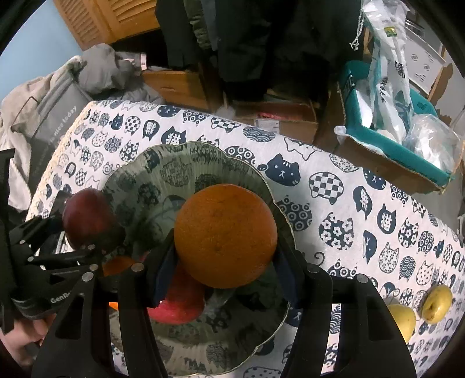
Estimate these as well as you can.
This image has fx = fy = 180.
(1) Suppose the robot picks up the red apple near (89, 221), then the orange near (225, 227). Which way does its hand move between the picks, left or right?
Solution: right
(2) Would denying that the red apple is to the left of the orange near (225, 227) be a mistake?
Solution: yes
(3) Suppose you skip the red apple except when it is nearer the camera than the orange near (225, 227). Do you skip the red apple?
Solution: yes
(4) If something moved straight from the lens to each object at the same pace, which trip, to the red apple or the orange near (225, 227), would be slower?
Solution: the red apple
